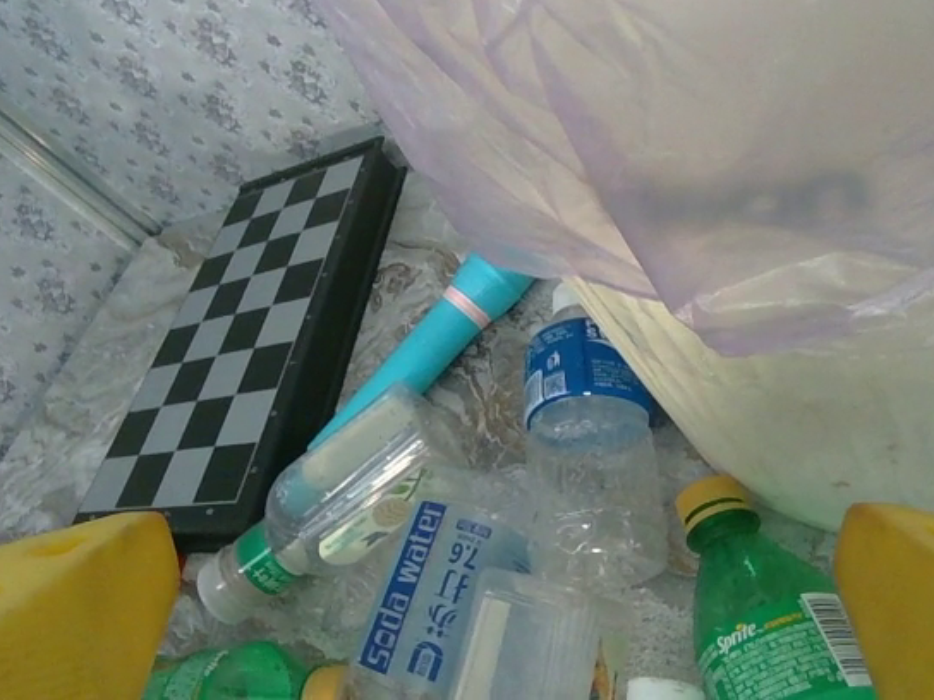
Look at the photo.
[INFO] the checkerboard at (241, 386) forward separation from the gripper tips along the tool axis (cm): 33.4
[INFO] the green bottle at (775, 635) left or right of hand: right
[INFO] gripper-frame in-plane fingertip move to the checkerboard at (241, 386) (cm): left: 18.5 and down: 19.5
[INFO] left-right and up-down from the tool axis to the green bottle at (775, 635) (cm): right: 9.2 and down: 13.0
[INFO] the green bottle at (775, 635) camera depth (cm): 22.4
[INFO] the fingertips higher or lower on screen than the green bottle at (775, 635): higher
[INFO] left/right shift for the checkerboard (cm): left: 18.5
